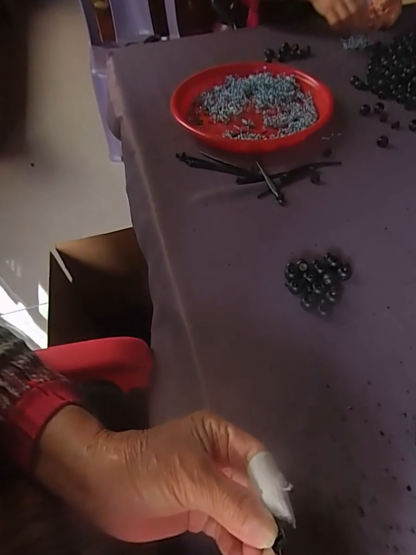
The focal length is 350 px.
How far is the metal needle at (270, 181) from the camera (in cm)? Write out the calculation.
Opposite edges: (255, 163), (285, 204)
True span: about 6.9 cm
Span in pixels = sqrt((285 - 255)^2 + (204 - 163)^2) = 51 px
Depth = focal length * true span / span in pixels = 350 * 6.9 / 51 = 47.4 cm
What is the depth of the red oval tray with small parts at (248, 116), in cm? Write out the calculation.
Opposite edges: (169, 106), (333, 106)
True span: about 26.9 cm
Span in pixels = 333 - 169 = 164 px
Depth = focal length * true span / span in pixels = 350 * 26.9 / 164 = 57.4 cm
